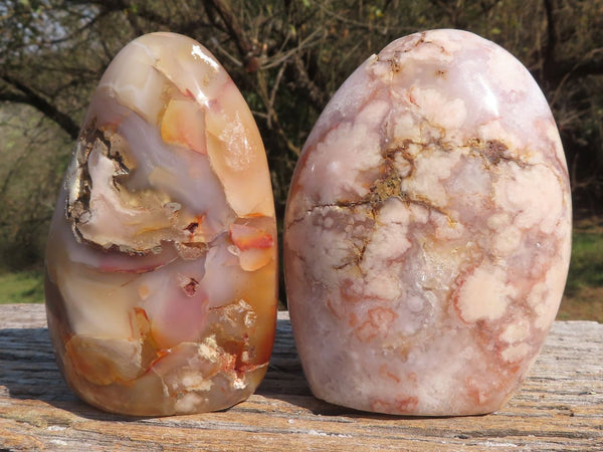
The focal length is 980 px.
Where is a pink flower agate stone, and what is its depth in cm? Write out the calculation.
Position in the image: (429, 229)
Edge pixels: (399, 413), (459, 33)
Apparent size = √((459 - 399)² + (413 - 33)²) = 385 px
Actual size ≈ 12.4 cm
Distance = focal length × actual size / apparent size = 980 × 12.4 / 385 = 31.6 cm
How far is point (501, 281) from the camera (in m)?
0.314
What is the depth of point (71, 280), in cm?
31.9
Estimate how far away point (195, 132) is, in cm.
31.6
